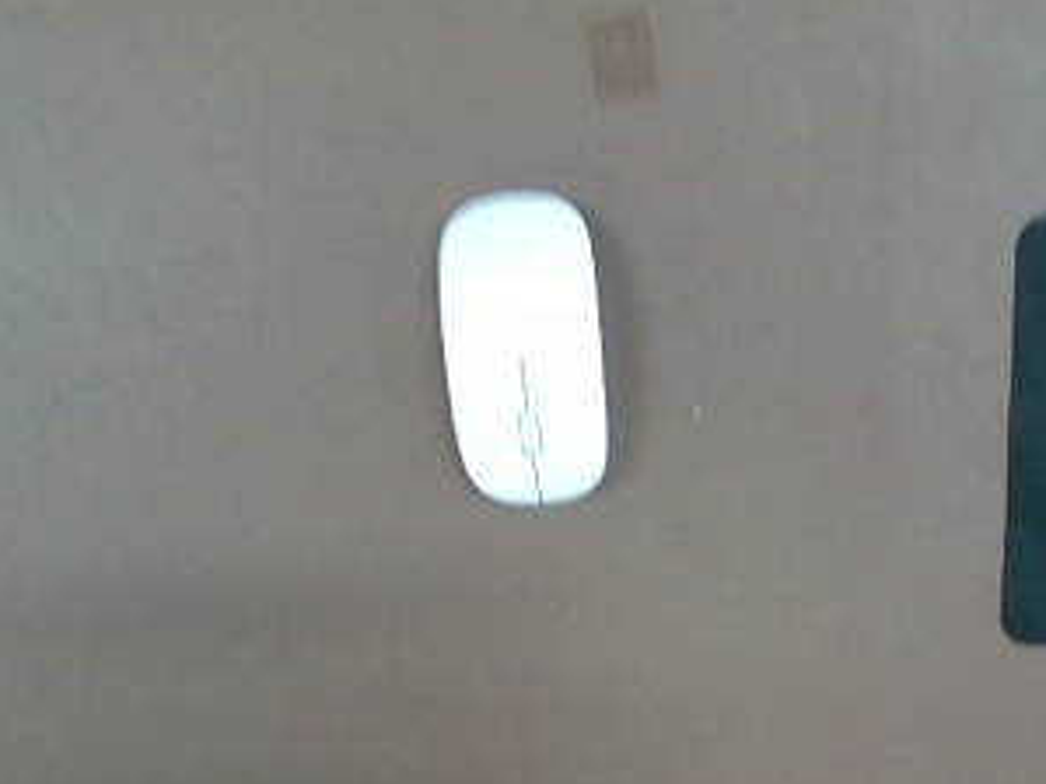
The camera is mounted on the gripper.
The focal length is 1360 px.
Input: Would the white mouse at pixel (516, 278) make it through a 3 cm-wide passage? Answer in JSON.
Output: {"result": false}
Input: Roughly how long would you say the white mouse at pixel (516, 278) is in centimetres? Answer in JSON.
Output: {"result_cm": 11.4}
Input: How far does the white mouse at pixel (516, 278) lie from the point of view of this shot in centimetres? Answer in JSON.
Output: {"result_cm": 49.6}
